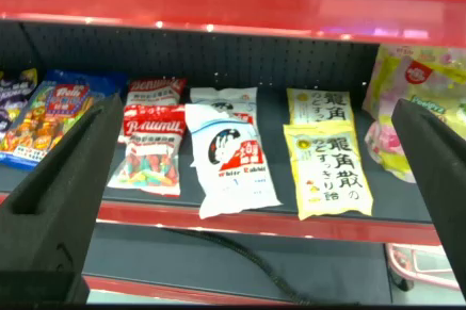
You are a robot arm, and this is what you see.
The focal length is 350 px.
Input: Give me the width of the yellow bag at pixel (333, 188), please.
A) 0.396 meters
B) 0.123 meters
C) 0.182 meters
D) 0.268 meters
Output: B)
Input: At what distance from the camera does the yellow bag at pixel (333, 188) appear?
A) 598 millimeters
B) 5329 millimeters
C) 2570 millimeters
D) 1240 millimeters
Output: A)
